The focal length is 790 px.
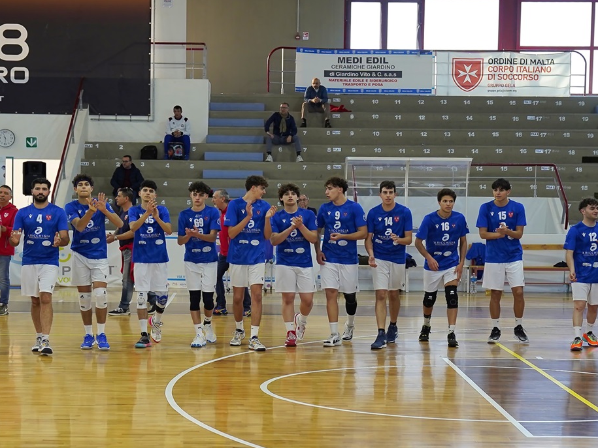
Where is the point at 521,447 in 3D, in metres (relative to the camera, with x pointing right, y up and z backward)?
(1.69, -1.70, -6.11)

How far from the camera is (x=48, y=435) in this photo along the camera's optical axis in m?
6.20

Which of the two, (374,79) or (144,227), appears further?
(374,79)

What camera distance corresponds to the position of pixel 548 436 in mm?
6410

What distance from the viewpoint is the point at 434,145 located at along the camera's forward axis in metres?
22.0

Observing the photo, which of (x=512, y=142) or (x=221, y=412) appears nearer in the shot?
(x=221, y=412)

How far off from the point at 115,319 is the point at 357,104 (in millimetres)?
12986

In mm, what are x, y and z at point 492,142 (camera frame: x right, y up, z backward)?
(5422, 2301, -22421)

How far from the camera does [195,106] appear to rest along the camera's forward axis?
74.2 ft

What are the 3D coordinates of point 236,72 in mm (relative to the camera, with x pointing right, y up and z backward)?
(-2145, 5169, -27087)

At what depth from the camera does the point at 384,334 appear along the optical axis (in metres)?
10.3

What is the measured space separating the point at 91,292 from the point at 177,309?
4116 mm

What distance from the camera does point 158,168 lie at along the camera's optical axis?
20833 mm

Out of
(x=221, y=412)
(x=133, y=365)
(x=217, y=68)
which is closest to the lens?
(x=221, y=412)

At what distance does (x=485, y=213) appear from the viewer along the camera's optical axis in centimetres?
1080

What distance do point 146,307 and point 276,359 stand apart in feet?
6.57

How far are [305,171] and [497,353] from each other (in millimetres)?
11421

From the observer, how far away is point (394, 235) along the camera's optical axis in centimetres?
1030

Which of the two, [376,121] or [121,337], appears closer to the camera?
[121,337]

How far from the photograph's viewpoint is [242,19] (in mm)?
27074

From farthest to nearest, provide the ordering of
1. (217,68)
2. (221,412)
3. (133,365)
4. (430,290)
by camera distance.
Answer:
(217,68) → (430,290) → (133,365) → (221,412)

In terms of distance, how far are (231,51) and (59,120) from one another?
7.68 metres

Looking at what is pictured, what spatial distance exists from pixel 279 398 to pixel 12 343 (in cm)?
441
